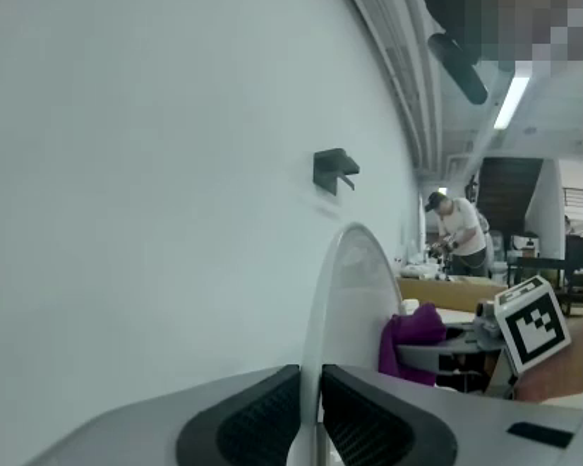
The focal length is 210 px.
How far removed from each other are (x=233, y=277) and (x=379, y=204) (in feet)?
3.818

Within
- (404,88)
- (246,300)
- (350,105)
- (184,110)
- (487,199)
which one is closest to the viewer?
(184,110)

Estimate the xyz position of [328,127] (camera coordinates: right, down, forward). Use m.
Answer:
(0.129, -0.391, 0.755)

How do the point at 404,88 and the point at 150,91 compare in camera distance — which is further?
the point at 404,88

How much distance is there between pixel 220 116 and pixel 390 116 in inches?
78.93

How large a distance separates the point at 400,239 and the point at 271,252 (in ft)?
5.995

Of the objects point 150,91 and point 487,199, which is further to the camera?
point 487,199

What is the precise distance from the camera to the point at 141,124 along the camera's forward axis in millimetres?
274

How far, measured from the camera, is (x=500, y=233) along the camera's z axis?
3.408 m

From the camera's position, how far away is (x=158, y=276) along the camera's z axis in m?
0.291

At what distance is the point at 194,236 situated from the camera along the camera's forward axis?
0.345 m

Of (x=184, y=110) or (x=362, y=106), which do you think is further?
(x=362, y=106)

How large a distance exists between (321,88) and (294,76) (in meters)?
0.180

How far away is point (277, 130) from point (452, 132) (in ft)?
11.633

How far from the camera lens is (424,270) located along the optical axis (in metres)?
1.231

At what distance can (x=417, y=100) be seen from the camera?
1.973 m

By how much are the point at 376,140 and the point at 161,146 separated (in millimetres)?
1352

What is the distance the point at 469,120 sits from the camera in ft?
7.594

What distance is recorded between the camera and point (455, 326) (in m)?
0.204

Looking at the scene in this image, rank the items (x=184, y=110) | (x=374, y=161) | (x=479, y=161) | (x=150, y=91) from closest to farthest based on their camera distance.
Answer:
(x=150, y=91)
(x=184, y=110)
(x=374, y=161)
(x=479, y=161)

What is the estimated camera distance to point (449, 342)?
0.177m

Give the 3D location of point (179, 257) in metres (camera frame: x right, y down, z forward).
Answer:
(-0.178, 0.036, 0.322)

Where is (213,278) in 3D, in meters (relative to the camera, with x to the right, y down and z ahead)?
(-0.141, 0.080, 0.370)
